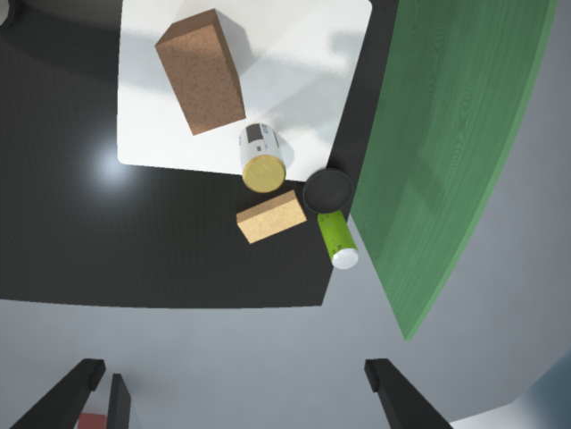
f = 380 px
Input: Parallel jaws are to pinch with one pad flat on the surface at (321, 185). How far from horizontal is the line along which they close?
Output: 90 degrees
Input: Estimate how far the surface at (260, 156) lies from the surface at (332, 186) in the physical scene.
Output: 23.5 cm
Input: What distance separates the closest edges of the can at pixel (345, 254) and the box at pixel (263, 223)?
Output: 3.2 cm
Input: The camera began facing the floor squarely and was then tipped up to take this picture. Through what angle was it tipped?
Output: 39 degrees
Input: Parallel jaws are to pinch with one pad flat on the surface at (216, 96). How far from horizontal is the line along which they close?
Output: 90 degrees
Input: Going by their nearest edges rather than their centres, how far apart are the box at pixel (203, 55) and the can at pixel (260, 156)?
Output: 8.5 cm
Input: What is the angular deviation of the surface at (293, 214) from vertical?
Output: 90 degrees
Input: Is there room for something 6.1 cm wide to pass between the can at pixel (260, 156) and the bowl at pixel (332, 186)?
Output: yes
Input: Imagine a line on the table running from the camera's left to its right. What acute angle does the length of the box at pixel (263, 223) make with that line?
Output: 22 degrees
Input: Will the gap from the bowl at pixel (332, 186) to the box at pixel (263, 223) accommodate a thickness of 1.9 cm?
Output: no
